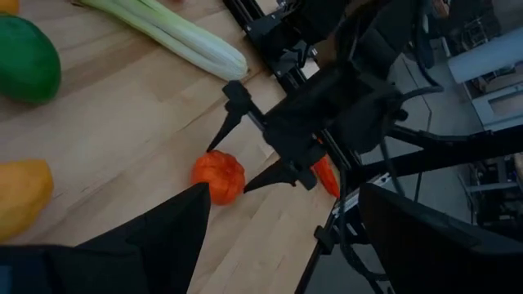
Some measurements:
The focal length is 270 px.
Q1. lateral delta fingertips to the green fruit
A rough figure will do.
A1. left: 23 centimetres

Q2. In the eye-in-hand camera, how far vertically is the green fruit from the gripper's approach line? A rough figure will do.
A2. up: 5 centimetres

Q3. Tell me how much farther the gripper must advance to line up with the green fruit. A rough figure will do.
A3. 17 centimetres

